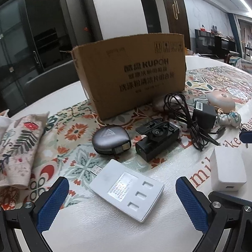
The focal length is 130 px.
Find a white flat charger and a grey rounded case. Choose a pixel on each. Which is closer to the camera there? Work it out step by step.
White flat charger: pixel (126, 190), depth ≈ 12.9 cm
Grey rounded case: pixel (110, 140), depth ≈ 17.5 cm
Compare the depths: 12.9 < 17.5
Closer to the camera: white flat charger
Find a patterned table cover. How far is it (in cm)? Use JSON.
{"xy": [102, 240], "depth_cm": 10.7}
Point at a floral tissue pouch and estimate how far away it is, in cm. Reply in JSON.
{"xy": [14, 149], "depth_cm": 16.5}
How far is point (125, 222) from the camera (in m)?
0.119
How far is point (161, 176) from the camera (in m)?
0.150
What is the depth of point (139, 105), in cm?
26.0
